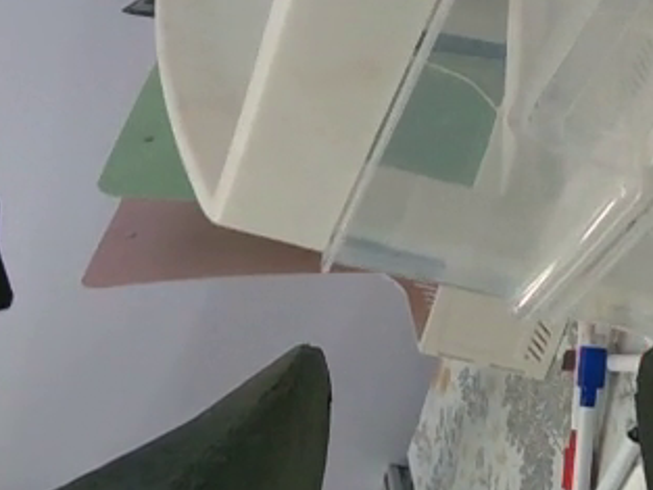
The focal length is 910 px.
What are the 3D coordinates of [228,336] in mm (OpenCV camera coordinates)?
(-92, 91, 920)

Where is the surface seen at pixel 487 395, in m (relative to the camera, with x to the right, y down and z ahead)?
(0.128, 0.119, 0.703)

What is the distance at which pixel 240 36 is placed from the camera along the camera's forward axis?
0.281m

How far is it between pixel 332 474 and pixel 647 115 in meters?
0.840

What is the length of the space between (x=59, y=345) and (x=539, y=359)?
514mm

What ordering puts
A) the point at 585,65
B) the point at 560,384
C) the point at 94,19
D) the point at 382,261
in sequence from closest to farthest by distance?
the point at 585,65, the point at 382,261, the point at 560,384, the point at 94,19

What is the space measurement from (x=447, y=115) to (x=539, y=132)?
2.2 centimetres

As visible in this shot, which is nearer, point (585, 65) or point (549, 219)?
point (585, 65)

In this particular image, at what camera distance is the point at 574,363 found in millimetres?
519

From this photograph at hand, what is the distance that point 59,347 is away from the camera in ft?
3.012

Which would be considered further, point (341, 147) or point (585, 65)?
point (341, 147)

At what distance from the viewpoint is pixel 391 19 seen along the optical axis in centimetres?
17.3

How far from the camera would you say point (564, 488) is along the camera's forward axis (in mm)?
489

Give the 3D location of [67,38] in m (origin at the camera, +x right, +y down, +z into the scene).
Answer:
(-0.218, -0.178, 0.830)

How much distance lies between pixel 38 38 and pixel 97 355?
0.300 meters

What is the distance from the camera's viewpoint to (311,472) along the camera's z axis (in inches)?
5.33

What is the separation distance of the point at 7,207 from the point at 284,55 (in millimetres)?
740

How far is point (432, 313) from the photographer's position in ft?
1.871

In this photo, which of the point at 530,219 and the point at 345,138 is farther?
the point at 530,219

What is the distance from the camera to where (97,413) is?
3.089 ft

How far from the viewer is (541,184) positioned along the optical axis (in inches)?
8.51

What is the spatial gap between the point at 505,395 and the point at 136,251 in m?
0.278

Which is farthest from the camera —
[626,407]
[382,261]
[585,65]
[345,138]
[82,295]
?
[82,295]
